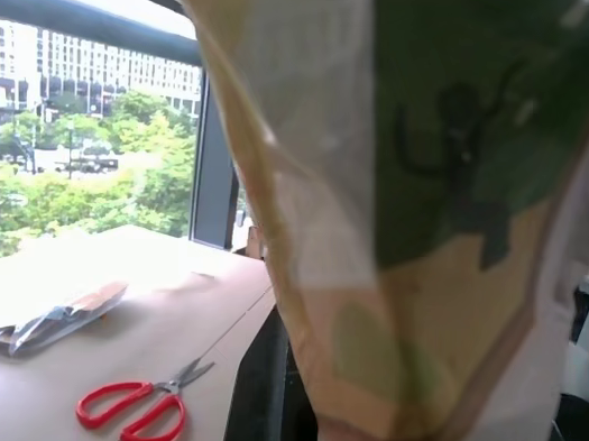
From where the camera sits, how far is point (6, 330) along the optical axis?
1.647ft

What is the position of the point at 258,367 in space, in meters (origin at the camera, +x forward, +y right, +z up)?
(0.070, -0.006, -0.023)

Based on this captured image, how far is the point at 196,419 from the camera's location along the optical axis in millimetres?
429

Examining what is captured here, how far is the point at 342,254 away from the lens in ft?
0.180

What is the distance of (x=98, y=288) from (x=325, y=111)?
64.9 cm

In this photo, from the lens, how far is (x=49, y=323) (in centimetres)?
52.4

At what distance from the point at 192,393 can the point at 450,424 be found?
455 mm

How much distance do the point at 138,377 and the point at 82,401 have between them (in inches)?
2.56

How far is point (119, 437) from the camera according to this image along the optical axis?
0.393m

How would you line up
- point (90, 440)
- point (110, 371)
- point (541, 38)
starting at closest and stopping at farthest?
point (541, 38)
point (90, 440)
point (110, 371)

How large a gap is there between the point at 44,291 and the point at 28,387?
0.640ft

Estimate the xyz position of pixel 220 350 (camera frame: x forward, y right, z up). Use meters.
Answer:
(0.549, -0.092, -0.162)

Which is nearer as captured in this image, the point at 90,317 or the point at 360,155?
the point at 360,155

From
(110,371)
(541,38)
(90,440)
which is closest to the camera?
(541,38)

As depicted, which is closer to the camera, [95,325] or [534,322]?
[534,322]

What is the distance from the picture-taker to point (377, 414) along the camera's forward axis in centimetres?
5.8

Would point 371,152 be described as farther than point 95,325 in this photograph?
No

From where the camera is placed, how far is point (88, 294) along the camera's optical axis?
60.4cm

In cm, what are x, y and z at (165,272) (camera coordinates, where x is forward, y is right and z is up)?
(75.4, -21.6, -8.7)

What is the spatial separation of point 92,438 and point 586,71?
0.453m

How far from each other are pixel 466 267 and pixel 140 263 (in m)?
0.779

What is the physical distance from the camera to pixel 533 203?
1.97 inches

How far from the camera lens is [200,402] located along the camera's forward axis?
17.79 inches
